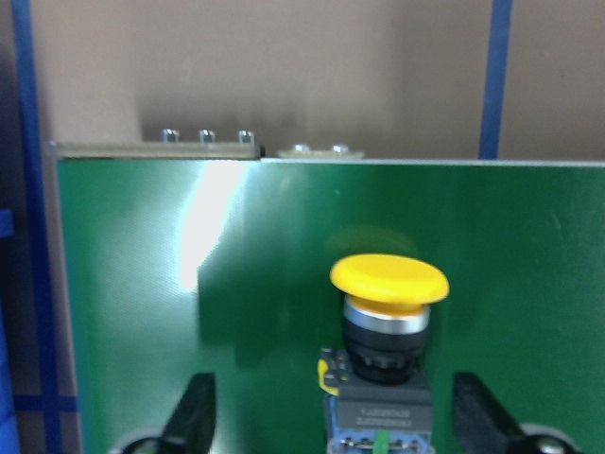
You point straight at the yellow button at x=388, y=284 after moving 0.017 metres to the right and 0.038 metres up.
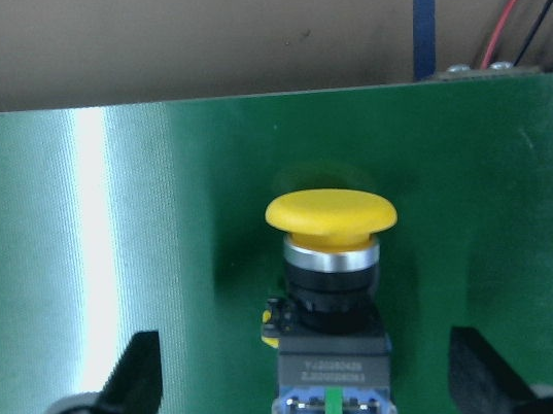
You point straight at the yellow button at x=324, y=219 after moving 0.006 metres to the right and 0.043 metres up.
